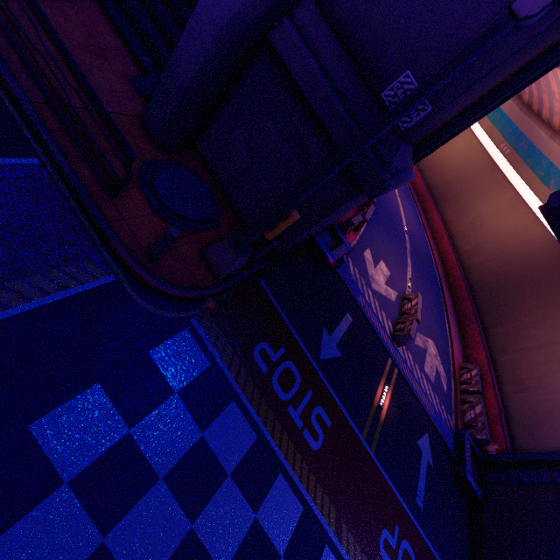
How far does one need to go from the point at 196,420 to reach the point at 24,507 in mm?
2384

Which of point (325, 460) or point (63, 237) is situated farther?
point (325, 460)

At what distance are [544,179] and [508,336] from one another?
1509 cm

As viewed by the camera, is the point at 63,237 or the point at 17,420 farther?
the point at 63,237

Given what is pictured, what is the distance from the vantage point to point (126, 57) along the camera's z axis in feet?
26.0

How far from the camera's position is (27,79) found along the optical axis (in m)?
5.58

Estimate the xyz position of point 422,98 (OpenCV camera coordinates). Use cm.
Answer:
(199, -254, 391)

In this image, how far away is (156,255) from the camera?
18.3ft

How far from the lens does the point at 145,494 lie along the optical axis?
4.25 metres

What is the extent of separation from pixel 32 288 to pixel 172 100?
4970 mm

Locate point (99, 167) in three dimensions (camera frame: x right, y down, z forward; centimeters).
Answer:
(-377, -235, 584)

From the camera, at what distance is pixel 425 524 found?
854 cm

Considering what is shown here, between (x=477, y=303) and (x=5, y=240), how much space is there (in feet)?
87.6

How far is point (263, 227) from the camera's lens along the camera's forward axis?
5.99 meters

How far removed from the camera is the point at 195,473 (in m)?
4.83

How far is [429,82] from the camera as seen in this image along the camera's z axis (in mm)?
3816

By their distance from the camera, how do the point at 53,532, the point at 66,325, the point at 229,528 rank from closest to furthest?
the point at 53,532
the point at 66,325
the point at 229,528

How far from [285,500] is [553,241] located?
26.3 meters

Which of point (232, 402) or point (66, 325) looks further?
point (232, 402)

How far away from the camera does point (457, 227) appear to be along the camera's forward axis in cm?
2850

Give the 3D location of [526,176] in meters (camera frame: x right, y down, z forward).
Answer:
(22.21, -9.35, 25.25)

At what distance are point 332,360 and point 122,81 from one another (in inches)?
387

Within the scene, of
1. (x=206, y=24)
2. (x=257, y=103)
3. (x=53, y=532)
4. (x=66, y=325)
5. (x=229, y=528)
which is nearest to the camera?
(x=53, y=532)
